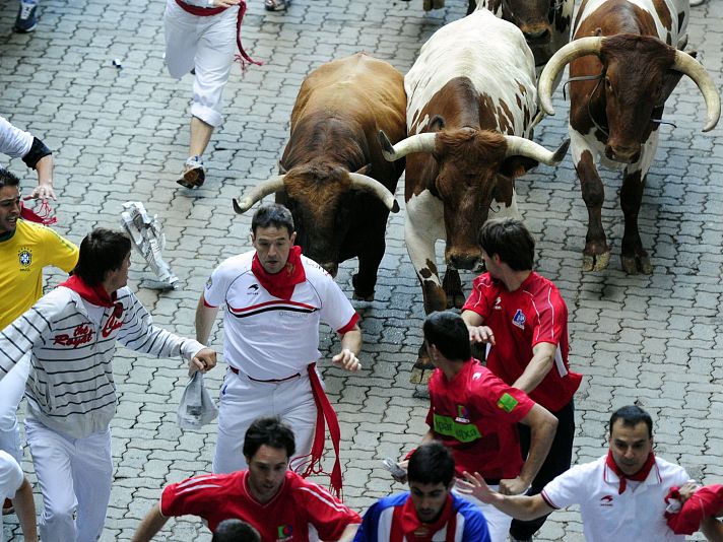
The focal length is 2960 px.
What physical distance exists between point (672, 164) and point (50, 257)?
10336 mm

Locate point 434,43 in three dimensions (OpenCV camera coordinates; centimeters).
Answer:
(57, -178, 2313)

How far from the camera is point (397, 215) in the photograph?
24202mm

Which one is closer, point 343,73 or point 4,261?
point 4,261

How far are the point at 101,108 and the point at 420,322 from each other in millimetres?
6207

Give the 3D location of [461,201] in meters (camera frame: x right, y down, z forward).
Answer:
(0.64, -0.45, 19.08)

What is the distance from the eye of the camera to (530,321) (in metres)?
14.7

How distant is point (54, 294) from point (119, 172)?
1033 cm

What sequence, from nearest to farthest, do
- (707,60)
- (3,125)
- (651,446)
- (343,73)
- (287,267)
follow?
1. (651,446)
2. (287,267)
3. (3,125)
4. (343,73)
5. (707,60)

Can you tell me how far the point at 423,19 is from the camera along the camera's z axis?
3017 cm

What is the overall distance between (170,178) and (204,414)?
8932mm

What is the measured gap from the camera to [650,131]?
2207 centimetres

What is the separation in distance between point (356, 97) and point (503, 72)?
3.67 feet

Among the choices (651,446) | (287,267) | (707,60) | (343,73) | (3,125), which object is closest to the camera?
(651,446)

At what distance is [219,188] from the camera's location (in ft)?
80.5

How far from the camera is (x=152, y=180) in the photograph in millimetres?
24645

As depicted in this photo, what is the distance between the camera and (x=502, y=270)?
14685 millimetres

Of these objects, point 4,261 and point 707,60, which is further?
point 707,60

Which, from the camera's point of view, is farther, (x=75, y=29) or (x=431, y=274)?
(x=75, y=29)

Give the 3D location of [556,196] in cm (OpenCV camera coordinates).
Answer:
(162, -62, 2460)

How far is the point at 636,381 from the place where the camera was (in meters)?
19.8

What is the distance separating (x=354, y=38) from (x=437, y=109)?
853 centimetres

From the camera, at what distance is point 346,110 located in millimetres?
21126
